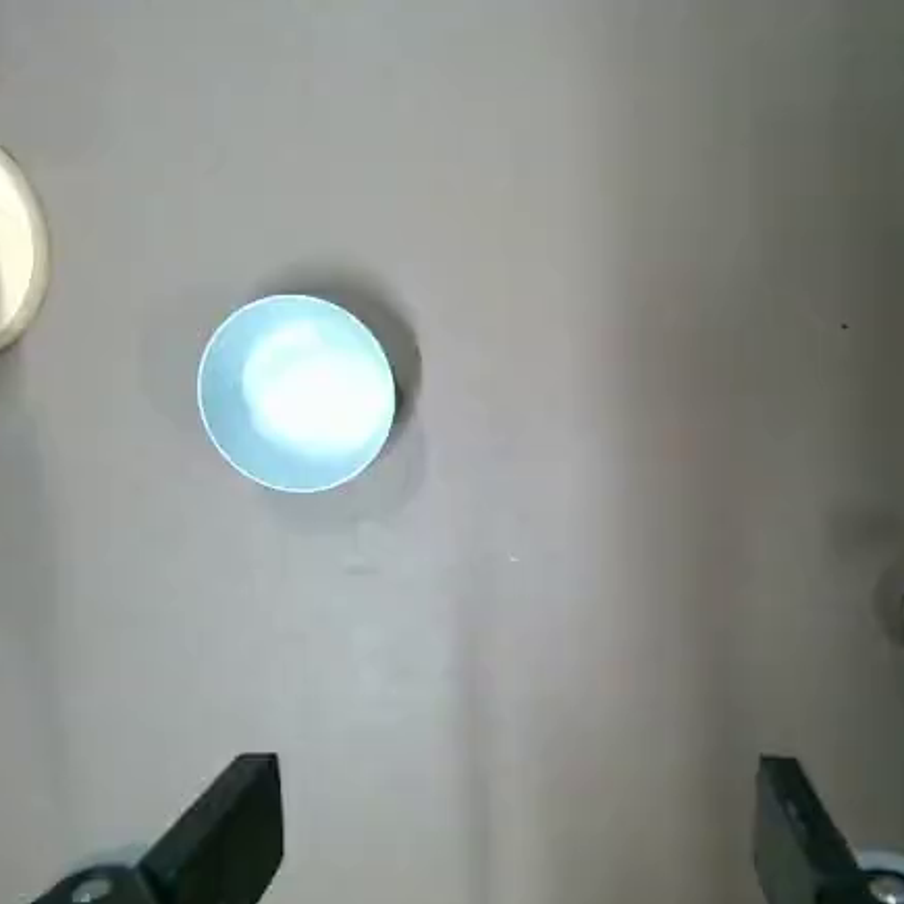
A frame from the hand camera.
- Could you work out how far sideways the hand needs to shift to line up with the bowl at (298,391), in millimeters?
= left 173
- Going 200 mm along the direction the fingers point: short of the bowl at (298,391) still? Yes or no?
= yes
- How far up or down in the gripper frame must the TCP shift to be aligned with the bowl at (298,391), in millimeters?
= up 78
